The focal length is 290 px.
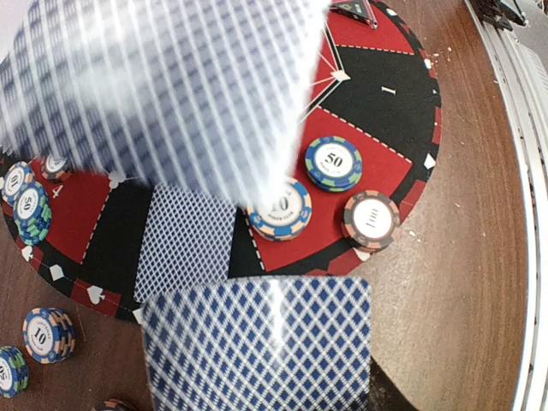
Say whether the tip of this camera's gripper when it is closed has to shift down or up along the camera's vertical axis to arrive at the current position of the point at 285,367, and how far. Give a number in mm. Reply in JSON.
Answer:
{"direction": "up", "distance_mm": 16}

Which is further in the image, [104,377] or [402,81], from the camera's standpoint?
[402,81]

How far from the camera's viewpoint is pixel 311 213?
0.627 feet

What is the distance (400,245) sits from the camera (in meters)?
0.19

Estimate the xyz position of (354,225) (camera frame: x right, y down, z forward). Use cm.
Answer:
(4.6, 0.7, 17.9)

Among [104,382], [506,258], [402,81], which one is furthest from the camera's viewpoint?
[402,81]

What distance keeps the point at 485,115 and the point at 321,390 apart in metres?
0.30

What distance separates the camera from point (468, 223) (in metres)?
0.20

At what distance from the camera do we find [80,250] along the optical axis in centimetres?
17.6

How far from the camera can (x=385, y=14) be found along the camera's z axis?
0.28m

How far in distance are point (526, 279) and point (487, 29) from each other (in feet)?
1.21

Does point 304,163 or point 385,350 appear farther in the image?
point 304,163

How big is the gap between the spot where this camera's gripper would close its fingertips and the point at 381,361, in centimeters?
10.4

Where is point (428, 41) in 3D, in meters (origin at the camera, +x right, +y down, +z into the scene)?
(0.172, -0.202, 0.267)

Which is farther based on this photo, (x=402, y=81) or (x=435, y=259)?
(x=402, y=81)

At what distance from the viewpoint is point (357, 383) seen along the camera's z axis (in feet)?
0.21

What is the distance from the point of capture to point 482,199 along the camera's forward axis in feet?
0.67

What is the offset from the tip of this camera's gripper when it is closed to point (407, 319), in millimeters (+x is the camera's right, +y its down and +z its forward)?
(83, 18, 80)

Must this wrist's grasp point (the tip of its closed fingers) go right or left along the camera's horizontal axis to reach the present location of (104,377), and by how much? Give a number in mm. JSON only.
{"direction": "left", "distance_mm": 123}

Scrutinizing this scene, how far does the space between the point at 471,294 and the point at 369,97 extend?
18.0 cm

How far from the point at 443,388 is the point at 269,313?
18.1cm

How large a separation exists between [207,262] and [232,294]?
12.2cm

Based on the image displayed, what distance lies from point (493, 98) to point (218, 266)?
1.077ft

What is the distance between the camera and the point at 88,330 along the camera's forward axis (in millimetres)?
161

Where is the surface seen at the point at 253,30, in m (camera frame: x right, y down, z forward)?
(-0.006, -0.041, 0.055)

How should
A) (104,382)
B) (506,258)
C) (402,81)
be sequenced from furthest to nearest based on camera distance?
1. (402,81)
2. (506,258)
3. (104,382)

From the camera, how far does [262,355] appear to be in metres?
0.06
